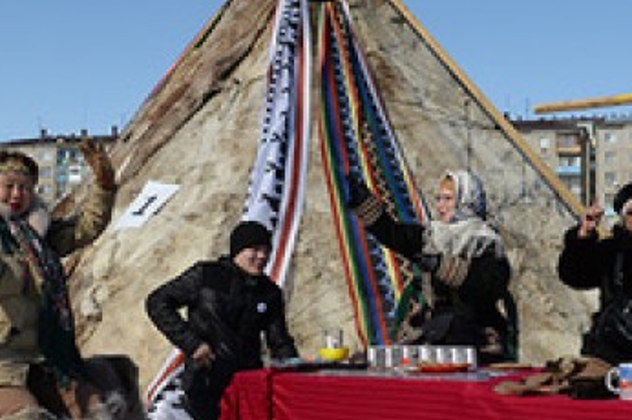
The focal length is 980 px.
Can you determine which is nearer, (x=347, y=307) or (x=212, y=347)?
(x=212, y=347)

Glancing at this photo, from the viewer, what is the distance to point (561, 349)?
7144mm

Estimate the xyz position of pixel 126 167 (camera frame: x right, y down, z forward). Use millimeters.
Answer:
(-1528, -347, 7850)

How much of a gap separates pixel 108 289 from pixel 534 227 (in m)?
3.37

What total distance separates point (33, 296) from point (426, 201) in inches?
169

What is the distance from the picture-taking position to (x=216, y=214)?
6.93 m

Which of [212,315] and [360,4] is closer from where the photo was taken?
[212,315]

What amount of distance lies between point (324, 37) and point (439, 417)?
475 centimetres

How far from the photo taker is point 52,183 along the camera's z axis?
72437 mm

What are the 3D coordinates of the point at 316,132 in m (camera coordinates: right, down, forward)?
(0.00, -0.59, 7.39)

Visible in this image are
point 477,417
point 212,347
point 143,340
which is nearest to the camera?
point 477,417

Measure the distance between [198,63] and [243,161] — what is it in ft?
4.80

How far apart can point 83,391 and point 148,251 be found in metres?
3.29

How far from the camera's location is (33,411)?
11.2 ft

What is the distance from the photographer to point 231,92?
309 inches

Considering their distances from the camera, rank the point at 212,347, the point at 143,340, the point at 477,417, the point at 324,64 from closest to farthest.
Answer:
the point at 477,417, the point at 212,347, the point at 143,340, the point at 324,64

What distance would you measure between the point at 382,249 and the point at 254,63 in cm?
200

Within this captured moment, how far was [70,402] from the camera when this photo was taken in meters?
3.71

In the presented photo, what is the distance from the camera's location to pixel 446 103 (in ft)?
27.5

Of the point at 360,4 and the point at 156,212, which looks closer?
the point at 156,212

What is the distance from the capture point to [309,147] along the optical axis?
287 inches

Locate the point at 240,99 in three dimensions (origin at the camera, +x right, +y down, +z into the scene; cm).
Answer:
(-60, -87, 773)

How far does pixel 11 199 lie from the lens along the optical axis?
12.7 feet
